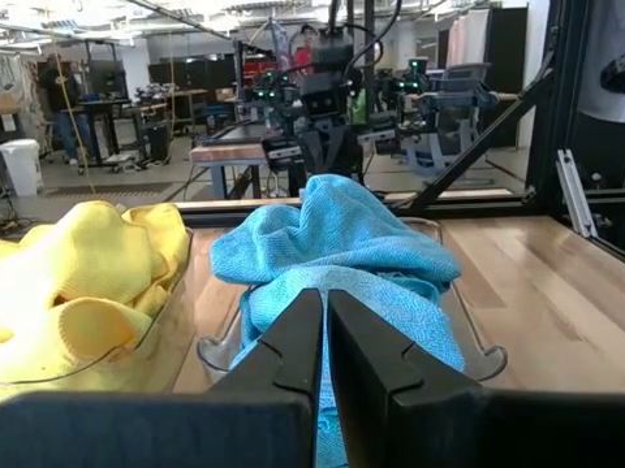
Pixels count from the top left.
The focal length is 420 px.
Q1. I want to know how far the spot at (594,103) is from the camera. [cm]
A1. 70.3

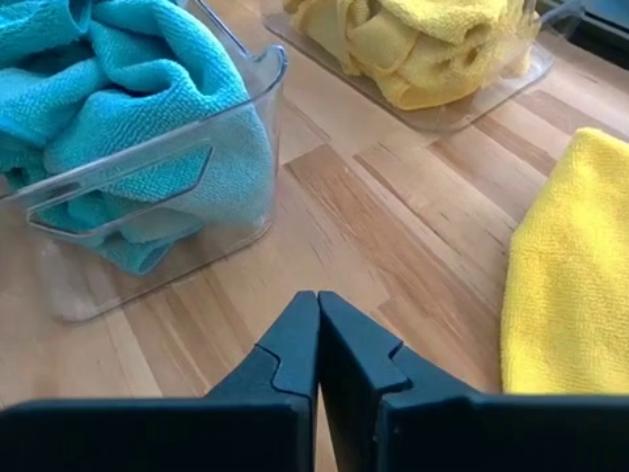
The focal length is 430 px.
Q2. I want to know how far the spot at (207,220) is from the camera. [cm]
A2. 21.8

